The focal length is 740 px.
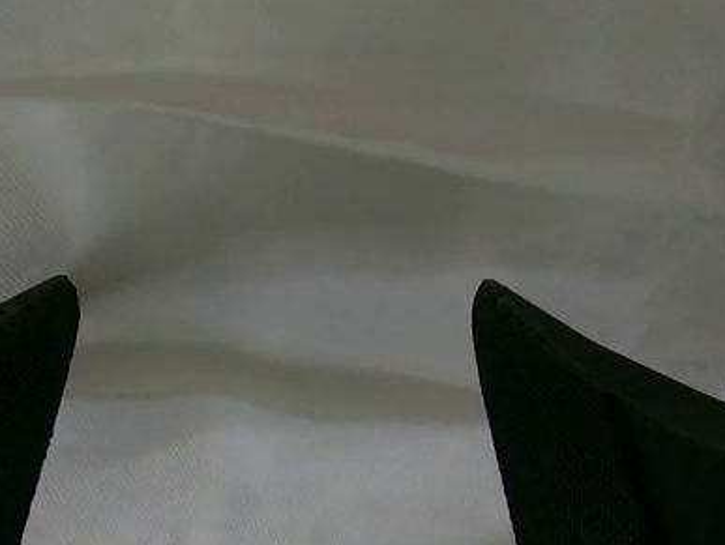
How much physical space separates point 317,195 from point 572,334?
63 millimetres

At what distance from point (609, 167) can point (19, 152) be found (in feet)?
0.406

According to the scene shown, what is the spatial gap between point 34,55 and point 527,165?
4.08 inches

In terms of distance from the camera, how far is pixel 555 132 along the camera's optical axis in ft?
0.515

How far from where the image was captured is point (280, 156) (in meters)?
0.150

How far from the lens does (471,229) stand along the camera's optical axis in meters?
0.165

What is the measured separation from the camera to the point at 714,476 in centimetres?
6.6

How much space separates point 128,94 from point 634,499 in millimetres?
111

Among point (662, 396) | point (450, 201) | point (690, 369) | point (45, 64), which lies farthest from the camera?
point (690, 369)

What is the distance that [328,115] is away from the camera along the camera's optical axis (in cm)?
14.8

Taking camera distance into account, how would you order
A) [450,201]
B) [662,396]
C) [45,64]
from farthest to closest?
1. [450,201]
2. [45,64]
3. [662,396]

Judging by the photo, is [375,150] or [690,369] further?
[690,369]

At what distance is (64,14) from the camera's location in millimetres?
132

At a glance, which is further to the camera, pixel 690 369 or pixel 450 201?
pixel 690 369

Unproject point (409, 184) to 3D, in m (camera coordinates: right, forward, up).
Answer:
(0.010, 0.158, 0.019)

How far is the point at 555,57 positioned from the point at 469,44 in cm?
1.9

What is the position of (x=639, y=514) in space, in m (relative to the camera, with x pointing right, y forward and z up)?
(0.028, 0.080, -0.024)

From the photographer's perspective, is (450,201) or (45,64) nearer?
(45,64)

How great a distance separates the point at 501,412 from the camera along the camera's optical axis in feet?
0.432

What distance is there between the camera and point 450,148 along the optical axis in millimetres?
155

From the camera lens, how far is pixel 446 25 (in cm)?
14.4

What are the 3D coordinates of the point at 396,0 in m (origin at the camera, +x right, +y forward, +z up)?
(0.007, 0.140, 0.053)
